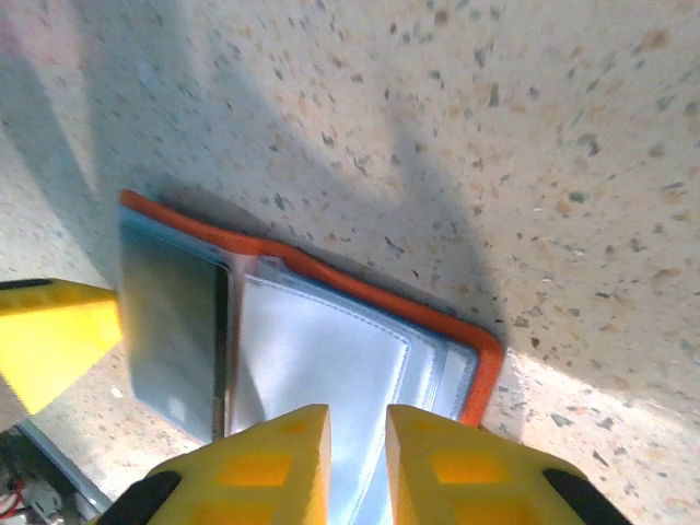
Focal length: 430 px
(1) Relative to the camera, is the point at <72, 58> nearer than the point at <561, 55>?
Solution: no
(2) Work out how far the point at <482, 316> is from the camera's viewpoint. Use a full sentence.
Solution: The camera is separated from the point at <482, 316> by 108mm.
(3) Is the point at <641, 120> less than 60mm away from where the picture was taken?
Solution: no
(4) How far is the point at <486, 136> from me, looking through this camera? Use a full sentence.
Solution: The point at <486, 136> appears at a camera distance of 95mm.
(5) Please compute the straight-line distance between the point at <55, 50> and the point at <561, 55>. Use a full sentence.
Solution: The actual distance between the point at <55, 50> and the point at <561, 55> is close to 193mm.
